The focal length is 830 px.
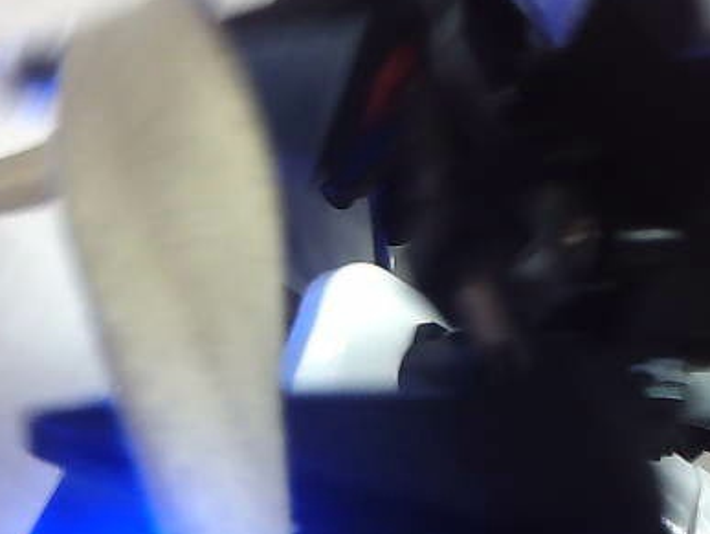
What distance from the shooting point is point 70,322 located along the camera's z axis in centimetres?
34.5

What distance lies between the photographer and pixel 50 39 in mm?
358

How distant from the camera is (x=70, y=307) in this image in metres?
0.346

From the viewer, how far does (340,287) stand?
43.9cm

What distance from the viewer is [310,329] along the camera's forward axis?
0.425 metres

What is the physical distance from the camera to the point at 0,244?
0.333 m

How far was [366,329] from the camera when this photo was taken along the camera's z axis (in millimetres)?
444
